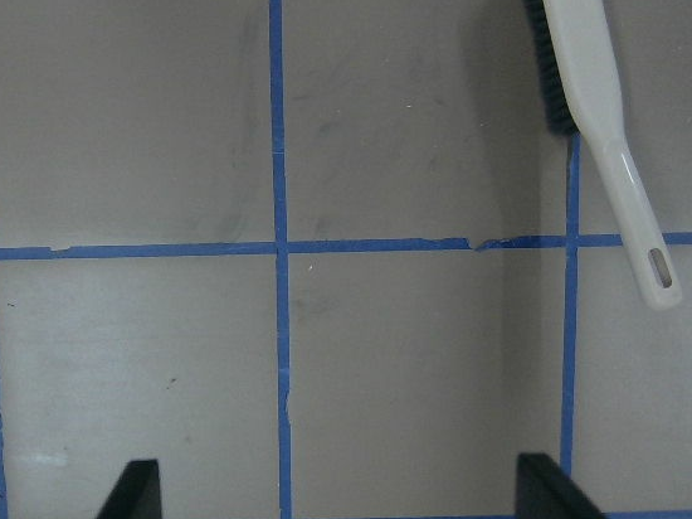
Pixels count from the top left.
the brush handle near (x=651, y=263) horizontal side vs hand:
Right
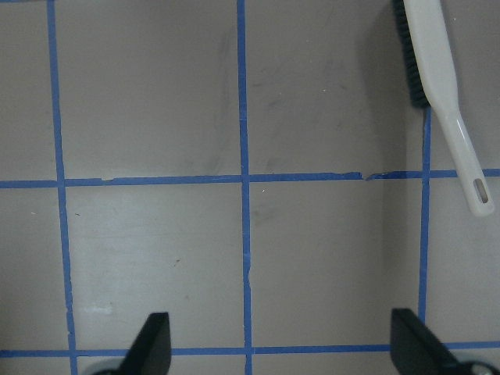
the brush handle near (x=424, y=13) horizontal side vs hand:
Right
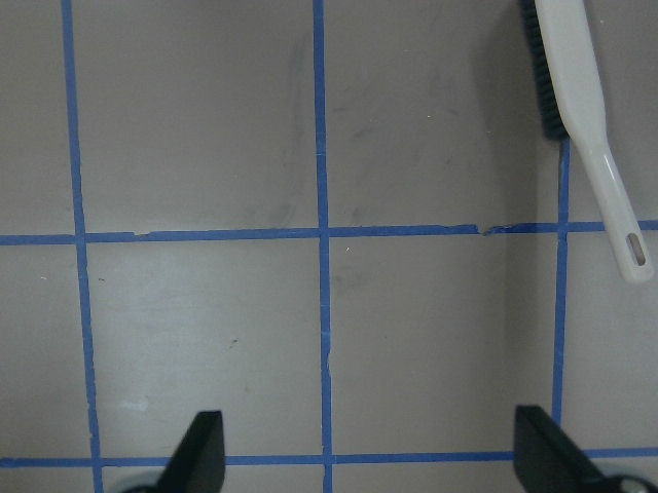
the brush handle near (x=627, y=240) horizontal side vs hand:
Right
